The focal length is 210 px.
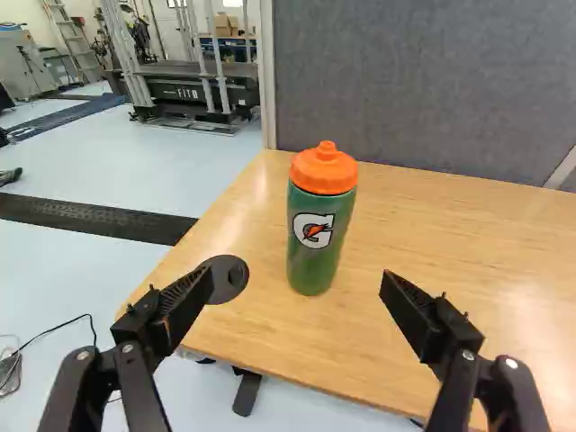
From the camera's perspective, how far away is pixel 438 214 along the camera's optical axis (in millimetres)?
484

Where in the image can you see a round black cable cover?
(227, 279)

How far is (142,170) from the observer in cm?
196.8

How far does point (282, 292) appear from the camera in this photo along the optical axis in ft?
1.085

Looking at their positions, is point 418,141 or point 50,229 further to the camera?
point 50,229

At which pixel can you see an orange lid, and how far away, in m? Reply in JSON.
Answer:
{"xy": [323, 167], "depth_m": 0.200}

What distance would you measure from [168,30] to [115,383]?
23.443 ft

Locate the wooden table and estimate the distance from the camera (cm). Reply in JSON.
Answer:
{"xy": [406, 235], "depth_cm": 43.1}

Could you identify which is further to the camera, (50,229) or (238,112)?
(238,112)

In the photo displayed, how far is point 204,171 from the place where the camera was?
78.18 inches

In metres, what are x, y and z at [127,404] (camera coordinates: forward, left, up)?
(0.079, 0.064, -0.069)

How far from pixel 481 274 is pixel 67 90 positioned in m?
7.041

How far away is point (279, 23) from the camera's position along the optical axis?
1.809 ft

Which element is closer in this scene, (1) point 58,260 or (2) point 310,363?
(2) point 310,363

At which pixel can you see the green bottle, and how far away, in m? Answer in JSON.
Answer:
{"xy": [311, 237], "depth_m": 0.238}

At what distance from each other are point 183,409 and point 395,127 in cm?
120.1

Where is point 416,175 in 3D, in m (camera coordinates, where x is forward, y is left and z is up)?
(0.615, -0.349, 0.142)

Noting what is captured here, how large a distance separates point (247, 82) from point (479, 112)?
7.456 feet

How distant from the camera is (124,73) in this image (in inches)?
90.39

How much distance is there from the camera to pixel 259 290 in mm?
334

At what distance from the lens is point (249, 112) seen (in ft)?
9.413
